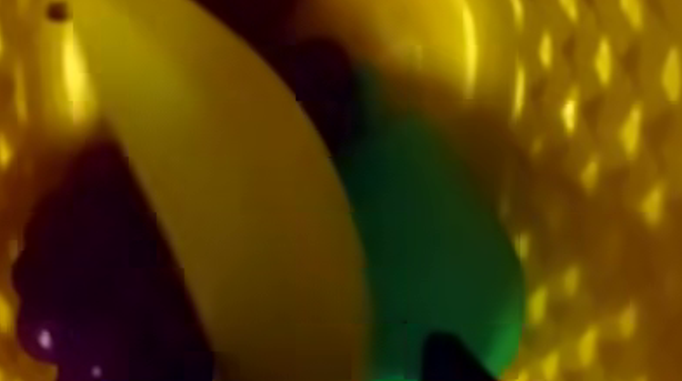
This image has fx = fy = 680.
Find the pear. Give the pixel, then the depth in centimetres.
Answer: (435,261), 15.9 centimeters
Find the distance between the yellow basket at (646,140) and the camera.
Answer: 14.3 centimeters
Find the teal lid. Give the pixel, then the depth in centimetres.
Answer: I can't see the teal lid here.
